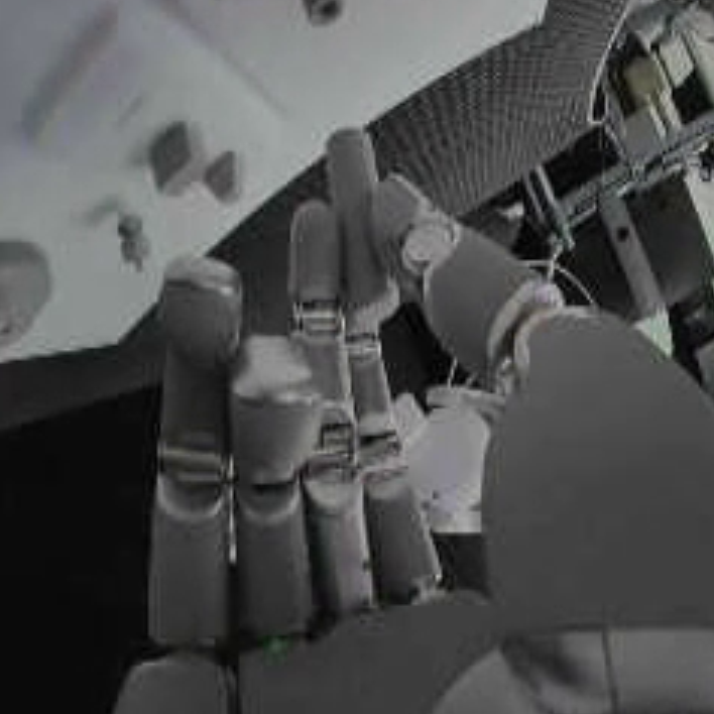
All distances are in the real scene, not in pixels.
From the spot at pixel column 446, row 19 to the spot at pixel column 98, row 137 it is 17 cm.
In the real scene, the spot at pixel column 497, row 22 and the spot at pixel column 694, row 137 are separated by 122 cm, point to point.
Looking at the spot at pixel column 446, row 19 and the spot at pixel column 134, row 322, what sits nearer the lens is the spot at pixel column 446, row 19.
